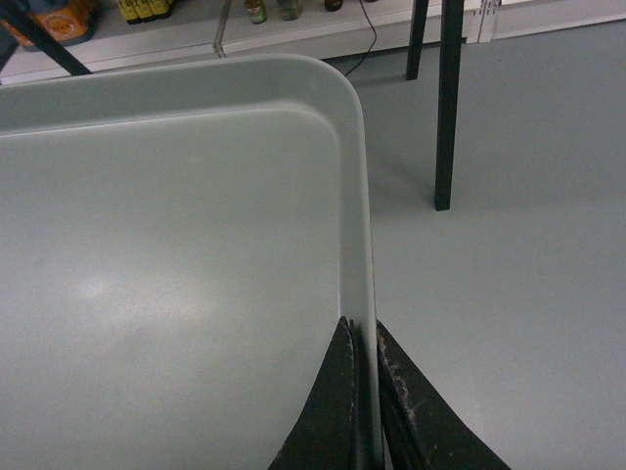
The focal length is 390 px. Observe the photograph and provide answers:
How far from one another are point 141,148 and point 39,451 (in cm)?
10.3

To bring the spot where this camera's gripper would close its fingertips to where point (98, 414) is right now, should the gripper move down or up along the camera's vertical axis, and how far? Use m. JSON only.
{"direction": "down", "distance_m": 0.021}

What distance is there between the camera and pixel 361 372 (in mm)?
86

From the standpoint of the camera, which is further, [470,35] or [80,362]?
[470,35]

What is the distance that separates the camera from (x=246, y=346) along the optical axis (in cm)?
10.6

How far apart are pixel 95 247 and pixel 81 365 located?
37 millimetres

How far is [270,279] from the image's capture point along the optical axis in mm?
116

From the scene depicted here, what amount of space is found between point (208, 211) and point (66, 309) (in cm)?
5.1

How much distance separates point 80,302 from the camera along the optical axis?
114mm

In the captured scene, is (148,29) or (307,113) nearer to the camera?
(307,113)

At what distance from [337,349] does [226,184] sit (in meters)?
0.08

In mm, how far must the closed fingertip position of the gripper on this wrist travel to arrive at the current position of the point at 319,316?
10

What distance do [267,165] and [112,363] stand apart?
0.257ft

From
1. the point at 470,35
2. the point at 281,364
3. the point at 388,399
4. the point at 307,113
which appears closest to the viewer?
the point at 388,399

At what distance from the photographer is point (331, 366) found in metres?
0.08

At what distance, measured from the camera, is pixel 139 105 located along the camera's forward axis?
0.458 ft

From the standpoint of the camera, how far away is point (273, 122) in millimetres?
144

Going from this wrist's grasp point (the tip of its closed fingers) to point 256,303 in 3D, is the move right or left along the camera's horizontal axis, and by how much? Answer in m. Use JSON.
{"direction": "left", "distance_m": 0.027}

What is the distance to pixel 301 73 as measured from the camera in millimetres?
121

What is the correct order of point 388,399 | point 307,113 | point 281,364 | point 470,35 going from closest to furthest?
point 388,399
point 281,364
point 307,113
point 470,35

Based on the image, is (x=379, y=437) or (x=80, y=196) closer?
(x=379, y=437)

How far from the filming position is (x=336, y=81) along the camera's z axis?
117 millimetres

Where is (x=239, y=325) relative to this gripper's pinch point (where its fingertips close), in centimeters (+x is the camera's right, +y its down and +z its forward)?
(-3.1, 0.0, 0.8)

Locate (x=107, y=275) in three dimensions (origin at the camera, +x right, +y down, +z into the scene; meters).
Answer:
(-0.064, 0.010, 0.118)

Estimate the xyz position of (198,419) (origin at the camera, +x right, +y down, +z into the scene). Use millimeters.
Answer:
(-30, 45, 97)

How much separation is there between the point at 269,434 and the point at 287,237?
2.22 inches

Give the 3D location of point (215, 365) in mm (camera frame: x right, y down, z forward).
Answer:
(-27, 33, 103)
